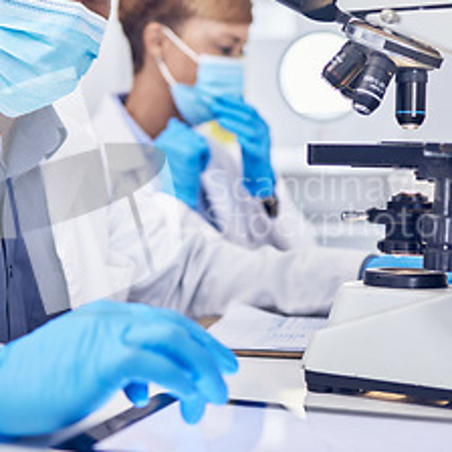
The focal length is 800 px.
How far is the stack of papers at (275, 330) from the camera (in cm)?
125.5
